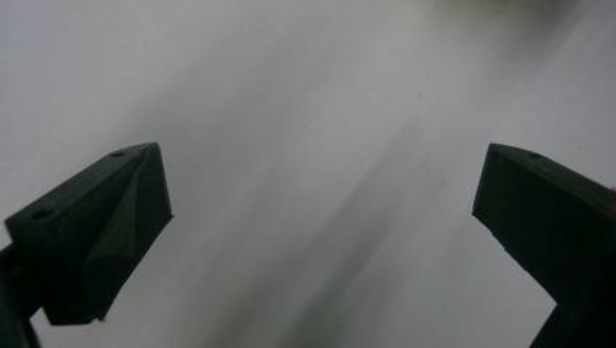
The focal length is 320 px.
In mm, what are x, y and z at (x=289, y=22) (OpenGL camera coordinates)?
(-8, 67, -138)

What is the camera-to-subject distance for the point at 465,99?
13.9 cm

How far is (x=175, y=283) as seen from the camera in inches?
5.02

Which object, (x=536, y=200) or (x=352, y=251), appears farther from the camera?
(x=352, y=251)

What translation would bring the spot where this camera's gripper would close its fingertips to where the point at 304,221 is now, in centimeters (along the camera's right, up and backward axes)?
(-0.6, -2.4, -2.4)

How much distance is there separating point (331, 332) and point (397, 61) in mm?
119

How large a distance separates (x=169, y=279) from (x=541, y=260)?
125mm

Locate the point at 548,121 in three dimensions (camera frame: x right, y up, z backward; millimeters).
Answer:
(107, 24, -140)

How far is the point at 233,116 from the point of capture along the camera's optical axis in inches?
5.26

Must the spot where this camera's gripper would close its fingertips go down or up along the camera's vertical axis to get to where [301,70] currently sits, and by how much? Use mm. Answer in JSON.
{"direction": "up", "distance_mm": 40}

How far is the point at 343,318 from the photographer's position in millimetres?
130

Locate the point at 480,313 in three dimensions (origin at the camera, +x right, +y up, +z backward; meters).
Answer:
(0.073, -0.059, -0.132)

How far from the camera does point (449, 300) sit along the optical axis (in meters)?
0.13

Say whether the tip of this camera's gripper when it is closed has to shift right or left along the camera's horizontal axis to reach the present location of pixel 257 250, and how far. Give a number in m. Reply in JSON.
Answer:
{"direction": "left", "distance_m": 0.025}

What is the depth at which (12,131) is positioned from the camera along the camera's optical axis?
0.13 m

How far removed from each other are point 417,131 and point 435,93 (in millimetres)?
19

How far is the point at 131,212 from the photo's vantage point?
71 mm

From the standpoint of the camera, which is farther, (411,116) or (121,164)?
(411,116)

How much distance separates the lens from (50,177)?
12.8cm

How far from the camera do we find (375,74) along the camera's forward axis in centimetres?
13.8

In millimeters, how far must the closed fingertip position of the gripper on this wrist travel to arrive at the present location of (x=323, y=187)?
28

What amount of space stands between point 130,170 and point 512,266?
14.8 cm

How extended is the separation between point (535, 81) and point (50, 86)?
21.0 centimetres

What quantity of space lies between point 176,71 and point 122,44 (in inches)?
1.02

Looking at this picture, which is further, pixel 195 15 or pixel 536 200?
pixel 195 15
